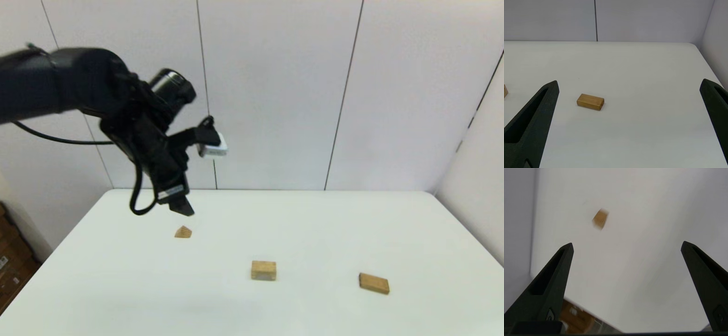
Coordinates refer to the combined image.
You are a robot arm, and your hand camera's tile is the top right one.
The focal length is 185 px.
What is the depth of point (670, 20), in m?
0.619
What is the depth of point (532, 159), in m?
0.083
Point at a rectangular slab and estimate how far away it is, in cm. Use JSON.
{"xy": [590, 101], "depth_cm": 40.7}
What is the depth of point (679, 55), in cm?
60.2
